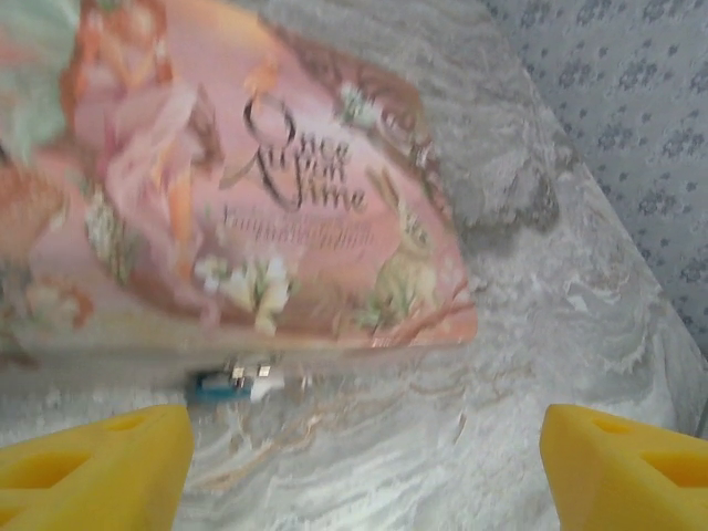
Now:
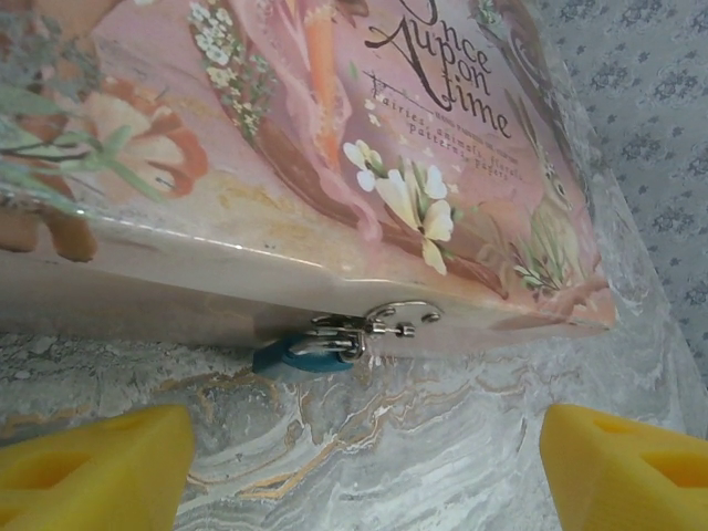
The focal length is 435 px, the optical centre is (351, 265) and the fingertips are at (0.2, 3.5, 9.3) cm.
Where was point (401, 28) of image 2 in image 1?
[255, 159]
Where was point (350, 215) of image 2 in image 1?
[194, 312]
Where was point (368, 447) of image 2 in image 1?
[302, 448]
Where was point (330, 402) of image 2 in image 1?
[267, 417]
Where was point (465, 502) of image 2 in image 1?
[396, 486]
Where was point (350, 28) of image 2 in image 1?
[206, 178]
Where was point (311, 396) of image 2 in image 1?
[250, 414]
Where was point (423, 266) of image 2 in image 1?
[253, 332]
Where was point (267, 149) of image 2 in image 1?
[134, 288]
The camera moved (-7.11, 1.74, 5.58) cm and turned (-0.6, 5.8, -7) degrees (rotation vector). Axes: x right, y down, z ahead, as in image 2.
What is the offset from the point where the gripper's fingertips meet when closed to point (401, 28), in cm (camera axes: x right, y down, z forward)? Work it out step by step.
Same point in image 1: (255, 159)
Lens distortion: small
Without the rotation = (255, 159) rotated by (0.6, -5.8, 7) degrees = (222, 137)
Shift in x = 222 - 401 = -179 px
Pixels from centre = 222 - 351 = -129 px
Depth = (focal length * move right - pixels from centre * move ahead) / shift = (435 * (-7.11) - (-129) * 5.58) / (-179) = (-3092.85 - (-719.82)) / (-179) = -2373.03 / (-179) = 13.3 cm
Right of the camera = (x - centre x) * depth / focal length = (401 - 351) * 13.3 / 435 = 1.5 cm
Down from the camera = (y - centre y) * depth / focal length = (28 - 265) * 13.3 / 435 = -7.2 cm
Offset = (right, down, depth) - fingertips = (1.5, -7.2, 13.3) - (0.2, 3.5, 9.3) = (1.3, -10.7, 4.0) cm
Between the fingers? no
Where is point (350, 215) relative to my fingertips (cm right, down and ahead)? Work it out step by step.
Same point in image 1: (194, 312)
Lens distortion: small
Without the rotation = (194, 312) rotated by (0.6, -5.8, 7) degrees = (138, 286)
Shift in x = 138 - 350 = -212 px
Pixels from centre = 138 - 351 = -213 px
Depth = (focal length * move right - pixels from centre * move ahead) / shift = (435 * (-7.11) - (-213) * 5.58) / (-212) = (-3092.85 - (-1188.54)) / (-212) = -1904.31 / (-212) = 9.0 cm
Right of the camera = (x - centre x) * depth / focal length = (350 - 351) * 9.0 / 435 = 0.0 cm
Down from the camera = (y - centre y) * depth / focal length = (215 - 265) * 9.0 / 435 = -1.0 cm
Offset = (right, down, depth) - fingertips = (0.0, -1.0, 9.0) - (0.2, 3.5, 9.3) = (-0.2, -4.5, -0.3) cm
Between the fingers? no
